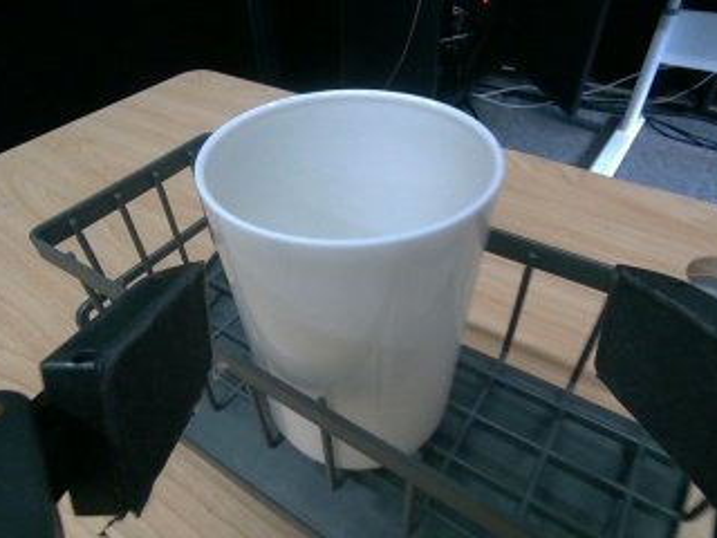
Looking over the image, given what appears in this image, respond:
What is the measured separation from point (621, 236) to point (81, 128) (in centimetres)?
47.1

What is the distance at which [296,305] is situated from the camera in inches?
4.20

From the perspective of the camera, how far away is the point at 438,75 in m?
1.628

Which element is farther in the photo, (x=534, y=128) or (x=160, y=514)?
(x=534, y=128)

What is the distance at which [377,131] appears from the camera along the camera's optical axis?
0.487 feet

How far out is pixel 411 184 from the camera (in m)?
0.154

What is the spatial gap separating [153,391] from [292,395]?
0.183 ft

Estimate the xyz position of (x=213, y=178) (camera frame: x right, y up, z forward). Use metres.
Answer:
(-0.037, 0.023, 0.123)

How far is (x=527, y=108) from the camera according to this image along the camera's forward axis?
1.786 meters

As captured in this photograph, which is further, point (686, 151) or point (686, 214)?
point (686, 151)

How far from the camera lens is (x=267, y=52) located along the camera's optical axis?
137.1cm

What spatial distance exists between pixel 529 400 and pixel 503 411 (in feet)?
0.039

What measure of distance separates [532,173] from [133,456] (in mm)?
375

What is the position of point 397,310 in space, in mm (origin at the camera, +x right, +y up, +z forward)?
(9, -9, 107)

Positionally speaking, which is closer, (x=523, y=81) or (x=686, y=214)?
(x=686, y=214)

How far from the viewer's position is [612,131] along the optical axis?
1.651 m

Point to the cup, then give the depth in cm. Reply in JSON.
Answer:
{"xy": [352, 258], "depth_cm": 9.4}

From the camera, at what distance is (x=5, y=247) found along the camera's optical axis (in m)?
0.328
